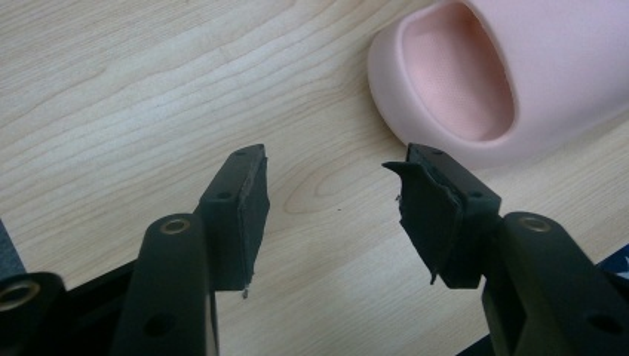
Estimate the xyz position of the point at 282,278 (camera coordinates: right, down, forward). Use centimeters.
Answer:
(-1.9, 6.0, 19.5)

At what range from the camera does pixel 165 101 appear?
0.199m

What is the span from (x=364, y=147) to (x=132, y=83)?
0.150 meters

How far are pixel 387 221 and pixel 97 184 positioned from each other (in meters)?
0.178

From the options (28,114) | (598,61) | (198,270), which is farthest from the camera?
(28,114)

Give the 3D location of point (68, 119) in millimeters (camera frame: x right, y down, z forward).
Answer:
(-148, -36, 193)

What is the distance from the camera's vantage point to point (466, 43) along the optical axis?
0.193 metres

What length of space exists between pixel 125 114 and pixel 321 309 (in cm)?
16.8

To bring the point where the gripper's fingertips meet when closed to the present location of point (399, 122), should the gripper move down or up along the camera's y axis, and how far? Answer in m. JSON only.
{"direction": "up", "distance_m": 0.027}

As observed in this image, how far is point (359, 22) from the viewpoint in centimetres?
21.6

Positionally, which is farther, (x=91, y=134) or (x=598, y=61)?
(x=91, y=134)

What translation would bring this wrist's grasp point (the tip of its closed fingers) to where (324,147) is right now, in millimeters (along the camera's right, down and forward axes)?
(1, -15, 97)

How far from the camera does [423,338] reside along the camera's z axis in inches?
7.85

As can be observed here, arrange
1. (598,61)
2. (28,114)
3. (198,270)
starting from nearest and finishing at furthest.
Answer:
(198,270)
(598,61)
(28,114)

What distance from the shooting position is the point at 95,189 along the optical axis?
7.49 inches

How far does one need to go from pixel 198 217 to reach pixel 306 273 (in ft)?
0.426

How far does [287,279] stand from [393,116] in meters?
0.116

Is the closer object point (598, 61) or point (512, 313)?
point (512, 313)

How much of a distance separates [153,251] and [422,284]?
17.7 cm

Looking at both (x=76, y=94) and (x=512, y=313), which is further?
(x=76, y=94)

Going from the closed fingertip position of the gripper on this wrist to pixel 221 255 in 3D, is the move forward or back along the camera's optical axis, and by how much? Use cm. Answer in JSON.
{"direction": "back", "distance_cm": 2.5}

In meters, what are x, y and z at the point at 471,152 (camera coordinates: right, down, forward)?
(0.088, -0.015, 0.180)

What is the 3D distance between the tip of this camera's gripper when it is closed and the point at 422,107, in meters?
0.090

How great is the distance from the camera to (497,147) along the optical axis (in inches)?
7.05

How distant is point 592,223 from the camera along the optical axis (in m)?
0.217

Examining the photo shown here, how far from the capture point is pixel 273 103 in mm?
205

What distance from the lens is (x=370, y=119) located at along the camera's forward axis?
210 mm
